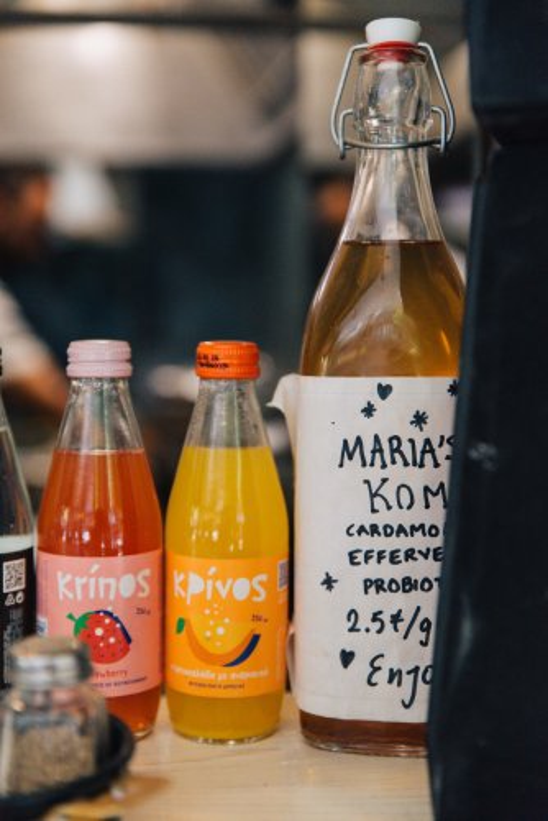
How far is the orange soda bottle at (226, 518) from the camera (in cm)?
65.1
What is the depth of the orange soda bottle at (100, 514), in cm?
65.1
